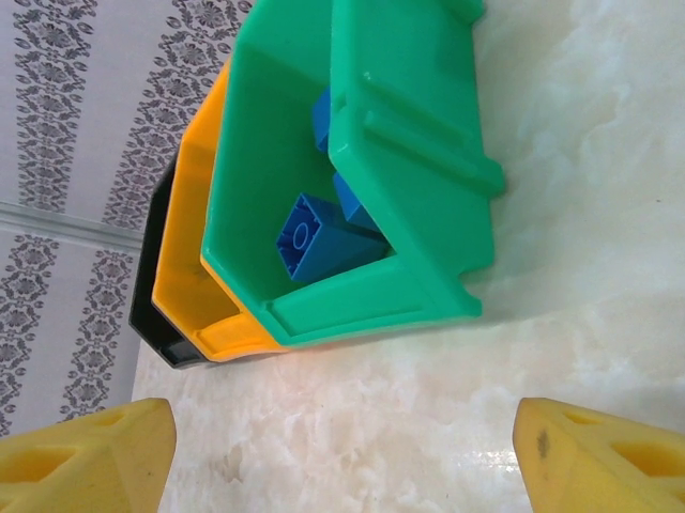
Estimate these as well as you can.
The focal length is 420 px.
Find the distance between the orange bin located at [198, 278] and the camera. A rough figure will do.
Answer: Approximately 32 cm.
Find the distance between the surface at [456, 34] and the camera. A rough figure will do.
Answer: Approximately 19 cm.
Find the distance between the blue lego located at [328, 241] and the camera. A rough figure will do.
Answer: Approximately 19 cm.
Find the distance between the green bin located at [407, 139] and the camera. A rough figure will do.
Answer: Approximately 13 cm.
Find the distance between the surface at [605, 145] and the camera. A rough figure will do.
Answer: Approximately 13 cm.
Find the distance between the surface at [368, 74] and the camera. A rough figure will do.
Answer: Approximately 12 cm.
